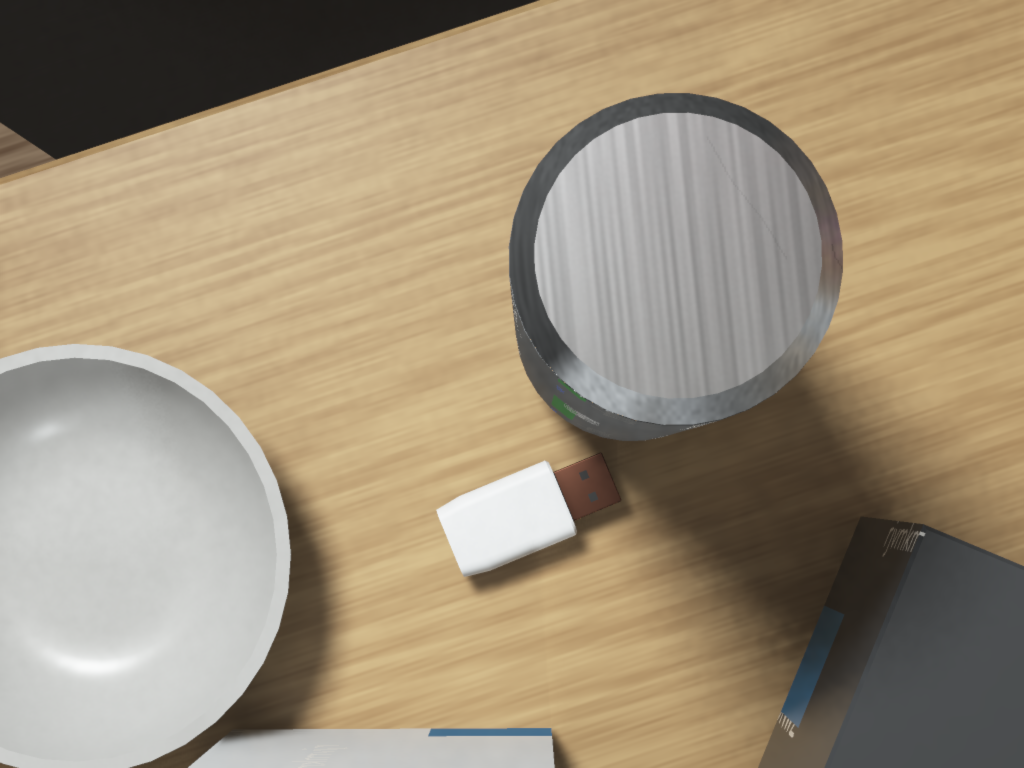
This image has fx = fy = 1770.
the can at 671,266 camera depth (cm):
27.7
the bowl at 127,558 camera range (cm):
40.6
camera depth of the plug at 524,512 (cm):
39.9
